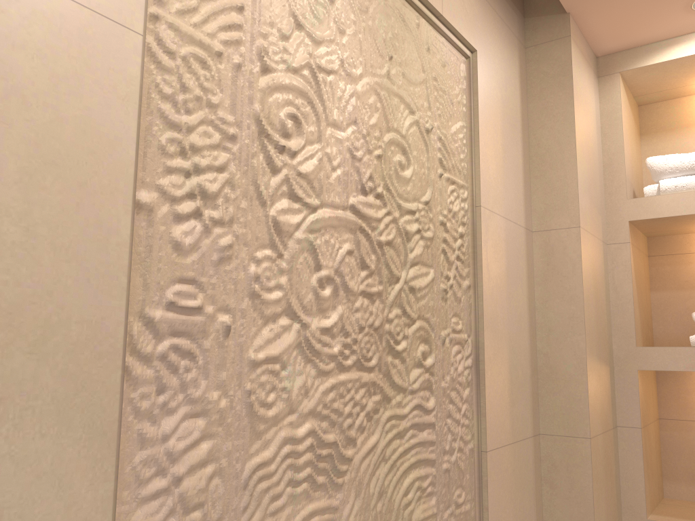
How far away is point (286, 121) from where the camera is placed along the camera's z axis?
102 cm

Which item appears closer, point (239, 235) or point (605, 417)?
point (239, 235)

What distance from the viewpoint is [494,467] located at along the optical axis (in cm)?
156

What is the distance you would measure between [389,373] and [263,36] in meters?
0.68

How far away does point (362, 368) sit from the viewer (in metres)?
1.15

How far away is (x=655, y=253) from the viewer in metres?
2.42

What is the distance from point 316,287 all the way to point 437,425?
53 centimetres

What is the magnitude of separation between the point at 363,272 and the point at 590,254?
1093 mm

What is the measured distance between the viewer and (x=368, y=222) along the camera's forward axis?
121cm

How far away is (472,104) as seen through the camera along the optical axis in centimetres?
166

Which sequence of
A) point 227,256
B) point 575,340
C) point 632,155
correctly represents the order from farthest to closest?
point 632,155 > point 575,340 > point 227,256

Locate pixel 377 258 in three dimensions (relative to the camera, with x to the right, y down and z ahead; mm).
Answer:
(61, -3, 1222)

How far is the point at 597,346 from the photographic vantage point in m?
1.94

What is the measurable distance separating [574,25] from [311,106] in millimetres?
1362

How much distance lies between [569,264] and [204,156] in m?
1.37

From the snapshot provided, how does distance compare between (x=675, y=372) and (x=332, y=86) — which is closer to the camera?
(x=332, y=86)

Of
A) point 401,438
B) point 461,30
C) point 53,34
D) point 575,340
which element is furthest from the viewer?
point 575,340

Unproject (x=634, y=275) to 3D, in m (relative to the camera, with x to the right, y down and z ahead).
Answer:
(1.03, 0.05, 2.16)

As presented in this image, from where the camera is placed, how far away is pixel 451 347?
1467 mm

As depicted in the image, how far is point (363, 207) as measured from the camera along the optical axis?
3.92 ft

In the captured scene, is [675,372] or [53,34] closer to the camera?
[53,34]

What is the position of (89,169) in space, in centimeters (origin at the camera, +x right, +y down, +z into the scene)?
(-29, -10, 68)

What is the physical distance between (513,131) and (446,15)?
1.63ft
